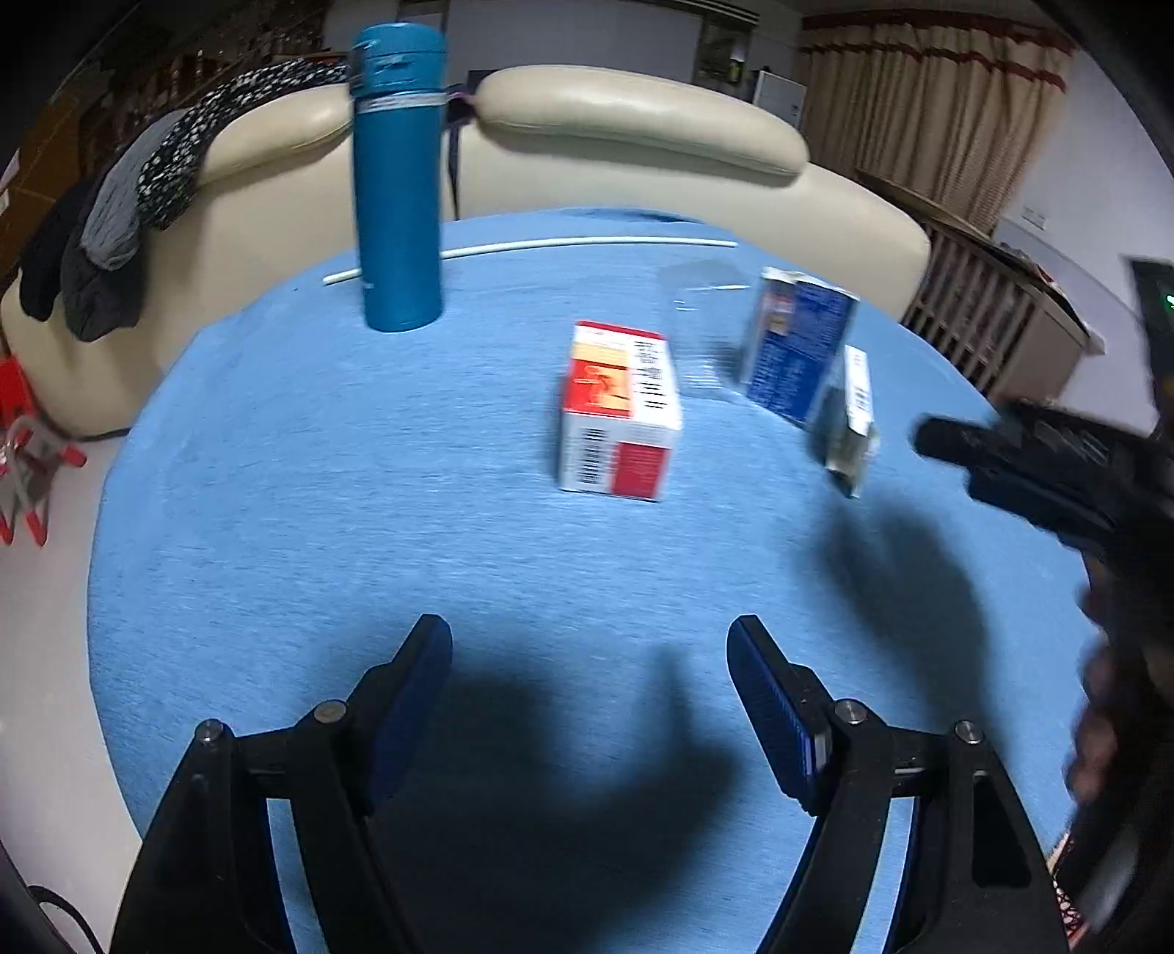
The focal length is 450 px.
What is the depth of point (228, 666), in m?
0.128
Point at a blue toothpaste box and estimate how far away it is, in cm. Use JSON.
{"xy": [800, 323], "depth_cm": 23.3}
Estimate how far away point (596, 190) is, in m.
0.571
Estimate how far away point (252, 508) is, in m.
0.178
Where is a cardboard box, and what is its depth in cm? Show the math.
Location: (621, 405)
Edge pixels: (563, 404), (681, 417)
Size in pixels = √((681 - 563)² + (417 - 404)²) = 119 px
Physical size ≈ 4.8 cm
Distance = focal length × physical size / size in pixels = 450 × 4.8 / 119 = 18.2 cm
